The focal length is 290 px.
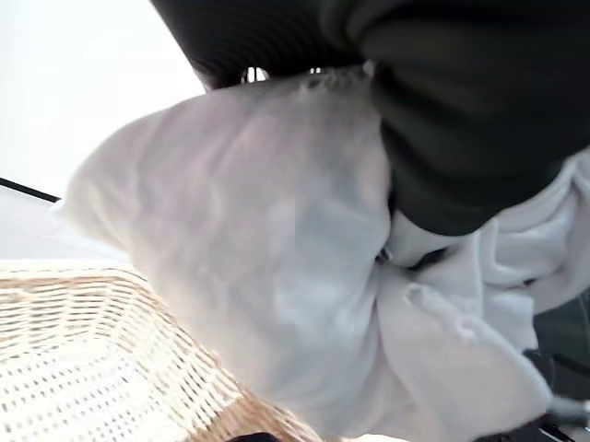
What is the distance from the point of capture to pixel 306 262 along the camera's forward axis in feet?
0.234

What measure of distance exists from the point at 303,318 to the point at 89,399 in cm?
23.8

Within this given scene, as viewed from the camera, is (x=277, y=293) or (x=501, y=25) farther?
(x=277, y=293)

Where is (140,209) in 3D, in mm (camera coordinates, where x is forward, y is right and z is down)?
(75, -42, -7)

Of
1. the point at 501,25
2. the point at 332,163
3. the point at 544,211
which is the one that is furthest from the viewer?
the point at 544,211

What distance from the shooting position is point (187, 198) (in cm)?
7.2

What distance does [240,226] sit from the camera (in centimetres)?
7.0

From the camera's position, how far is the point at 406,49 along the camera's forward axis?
1.85 inches

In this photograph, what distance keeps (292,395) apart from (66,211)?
0.266 ft

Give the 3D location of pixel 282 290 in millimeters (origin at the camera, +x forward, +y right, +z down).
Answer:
(71, -5, 13)

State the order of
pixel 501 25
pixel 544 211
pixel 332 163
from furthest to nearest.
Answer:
pixel 544 211, pixel 332 163, pixel 501 25

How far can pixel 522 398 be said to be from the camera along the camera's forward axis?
0.074m

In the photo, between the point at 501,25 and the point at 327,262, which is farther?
the point at 327,262

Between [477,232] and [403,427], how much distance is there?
0.204 ft

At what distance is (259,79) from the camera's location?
0.074m

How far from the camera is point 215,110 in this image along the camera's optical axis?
7.0 cm

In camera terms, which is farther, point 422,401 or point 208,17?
point 422,401

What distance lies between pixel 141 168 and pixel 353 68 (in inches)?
2.24

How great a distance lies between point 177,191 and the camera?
0.238 feet

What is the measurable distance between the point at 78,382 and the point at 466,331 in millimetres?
271

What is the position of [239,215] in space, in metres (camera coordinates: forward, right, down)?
(0.070, -0.015, -0.005)

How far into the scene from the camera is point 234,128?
6.9cm
